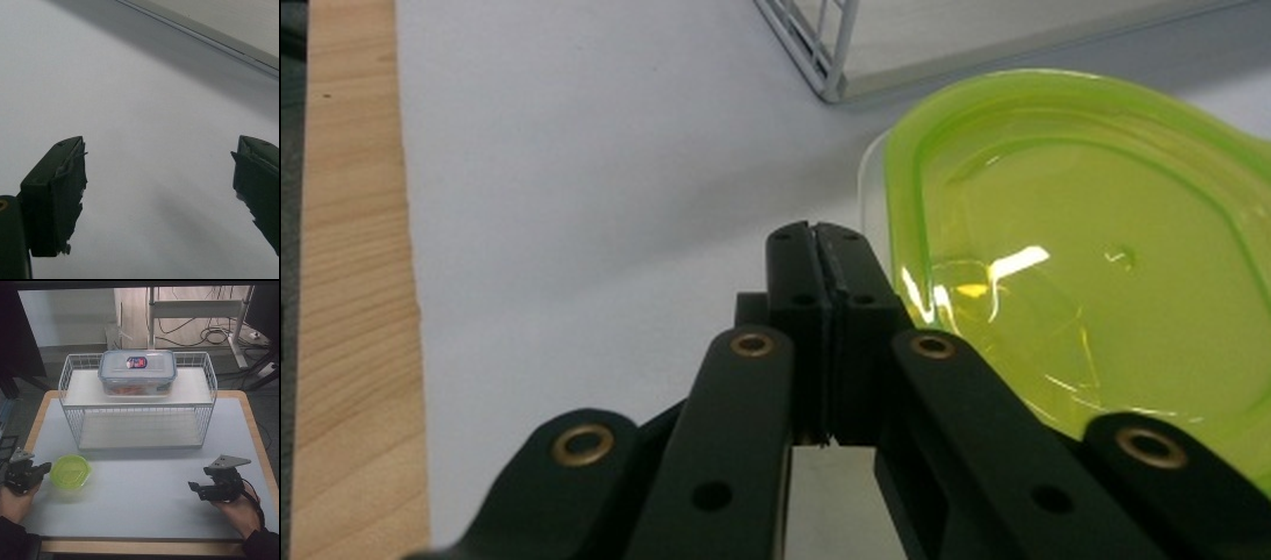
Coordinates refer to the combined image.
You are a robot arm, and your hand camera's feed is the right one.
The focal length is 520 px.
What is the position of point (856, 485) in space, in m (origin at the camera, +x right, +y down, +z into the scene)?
(0.021, 0.054, 0.136)

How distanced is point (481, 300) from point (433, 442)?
0.133 feet

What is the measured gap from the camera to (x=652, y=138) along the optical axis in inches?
7.27

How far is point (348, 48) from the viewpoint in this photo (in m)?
0.198

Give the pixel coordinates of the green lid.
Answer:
(1093,251)

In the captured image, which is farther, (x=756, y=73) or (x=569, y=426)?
(x=756, y=73)

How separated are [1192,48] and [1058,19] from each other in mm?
78

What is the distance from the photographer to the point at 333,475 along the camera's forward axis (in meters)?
0.131

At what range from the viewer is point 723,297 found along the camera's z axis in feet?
0.516

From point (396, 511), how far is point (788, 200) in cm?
14.0

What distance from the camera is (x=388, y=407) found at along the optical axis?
0.139 metres

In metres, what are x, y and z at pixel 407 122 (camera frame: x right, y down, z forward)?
(-0.131, -0.056, 0.180)

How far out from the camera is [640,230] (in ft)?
0.543

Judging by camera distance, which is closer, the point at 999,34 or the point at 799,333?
the point at 799,333

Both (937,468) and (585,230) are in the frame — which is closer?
(937,468)

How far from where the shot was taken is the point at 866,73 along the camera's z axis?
19.0 centimetres

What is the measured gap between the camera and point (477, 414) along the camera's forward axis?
13.5cm

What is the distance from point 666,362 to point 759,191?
0.067 m
